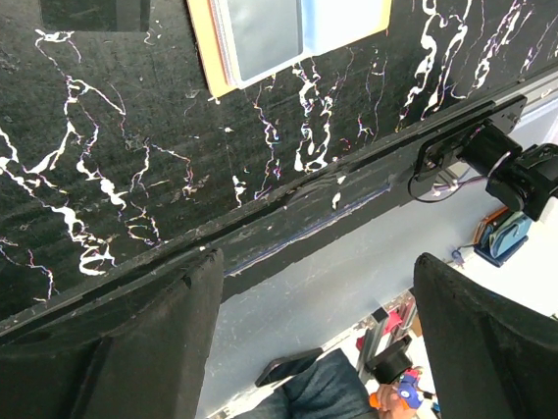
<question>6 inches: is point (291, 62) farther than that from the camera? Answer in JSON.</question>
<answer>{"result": true}</answer>
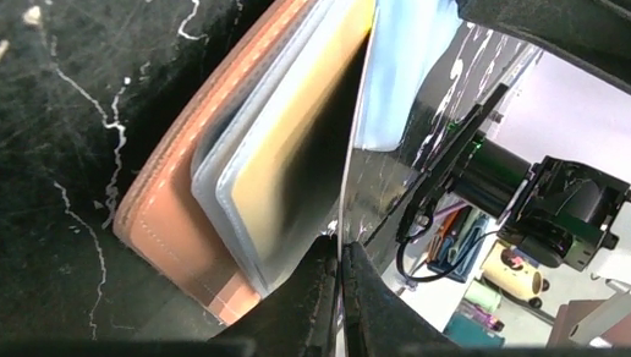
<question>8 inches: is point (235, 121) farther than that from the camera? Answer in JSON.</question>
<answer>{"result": false}</answer>
